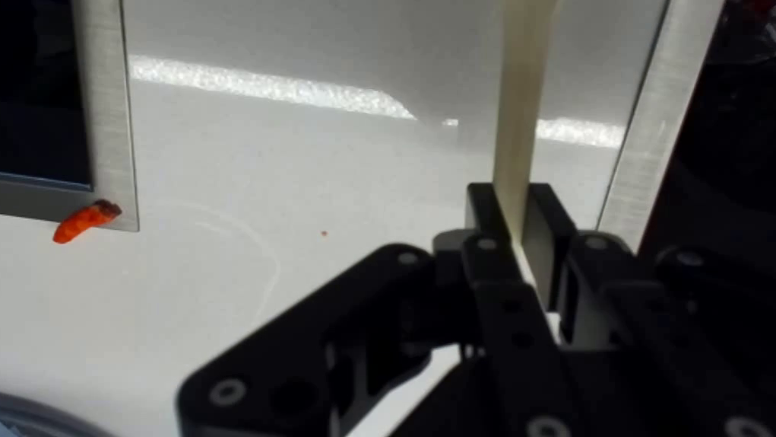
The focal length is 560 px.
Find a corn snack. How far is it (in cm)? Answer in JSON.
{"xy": [85, 221], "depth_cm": 21.7}
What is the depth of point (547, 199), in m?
0.156
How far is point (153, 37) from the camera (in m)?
0.195
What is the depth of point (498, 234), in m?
0.134
